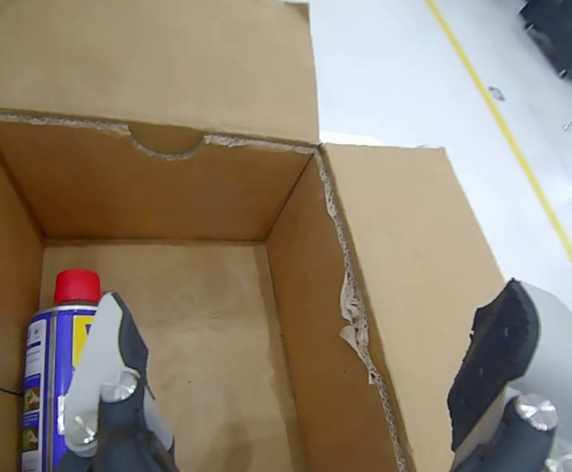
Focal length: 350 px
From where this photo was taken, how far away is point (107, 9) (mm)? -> around 260 millimeters
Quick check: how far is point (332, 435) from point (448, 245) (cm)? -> around 17.9 centimeters
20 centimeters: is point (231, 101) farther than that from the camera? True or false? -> true
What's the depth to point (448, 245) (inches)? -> around 10.9 inches
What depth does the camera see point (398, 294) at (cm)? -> around 24.2 centimeters
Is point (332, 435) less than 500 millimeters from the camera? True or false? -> true
